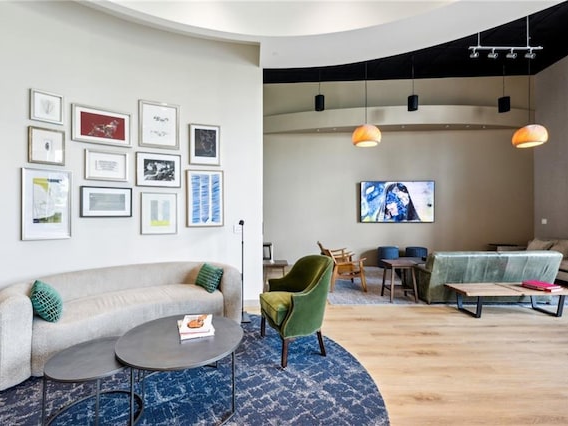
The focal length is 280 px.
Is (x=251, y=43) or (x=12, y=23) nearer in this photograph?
(x=12, y=23)

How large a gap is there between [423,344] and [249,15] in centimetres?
434

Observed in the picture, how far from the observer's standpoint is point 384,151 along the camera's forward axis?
24.0ft

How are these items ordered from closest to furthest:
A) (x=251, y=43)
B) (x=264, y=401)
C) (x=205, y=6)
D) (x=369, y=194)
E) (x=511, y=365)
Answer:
(x=264, y=401)
(x=511, y=365)
(x=205, y=6)
(x=251, y=43)
(x=369, y=194)

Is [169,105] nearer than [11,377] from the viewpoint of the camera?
No

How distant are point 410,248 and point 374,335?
4.10 meters

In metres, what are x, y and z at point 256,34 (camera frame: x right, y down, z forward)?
(-0.35, -2.21, 3.49)

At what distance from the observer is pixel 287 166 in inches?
286

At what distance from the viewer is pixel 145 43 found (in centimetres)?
365

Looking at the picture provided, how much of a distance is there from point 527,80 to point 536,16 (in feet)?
9.47

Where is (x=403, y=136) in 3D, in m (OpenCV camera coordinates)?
(3.01, -1.94, 7.30)

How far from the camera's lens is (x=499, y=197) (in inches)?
289

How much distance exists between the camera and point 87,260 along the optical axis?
3.28m

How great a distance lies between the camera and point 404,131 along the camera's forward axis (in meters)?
7.28

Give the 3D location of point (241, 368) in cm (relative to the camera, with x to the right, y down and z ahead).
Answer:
(-39, 141, 254)

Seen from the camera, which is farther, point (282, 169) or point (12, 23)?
point (282, 169)

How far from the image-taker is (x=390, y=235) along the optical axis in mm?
7277

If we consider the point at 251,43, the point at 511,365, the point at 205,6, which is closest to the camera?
the point at 511,365

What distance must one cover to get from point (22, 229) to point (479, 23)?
5613mm

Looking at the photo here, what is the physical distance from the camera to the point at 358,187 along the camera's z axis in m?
7.30

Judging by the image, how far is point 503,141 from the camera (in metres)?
7.30

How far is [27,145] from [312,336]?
12.3 ft

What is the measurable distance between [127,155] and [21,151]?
1.02 meters
